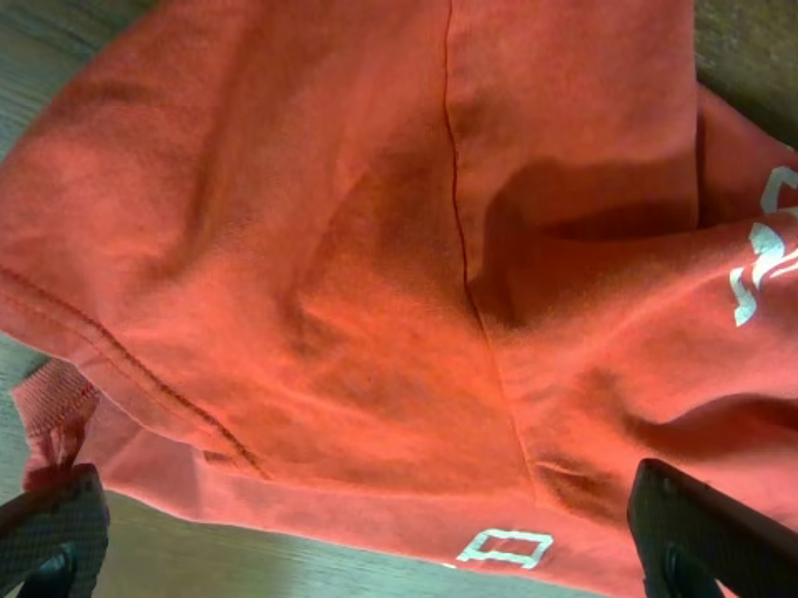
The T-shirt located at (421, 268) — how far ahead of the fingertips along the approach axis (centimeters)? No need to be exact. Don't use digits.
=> seven centimetres
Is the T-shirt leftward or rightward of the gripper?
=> right
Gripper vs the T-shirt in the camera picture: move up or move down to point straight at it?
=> up
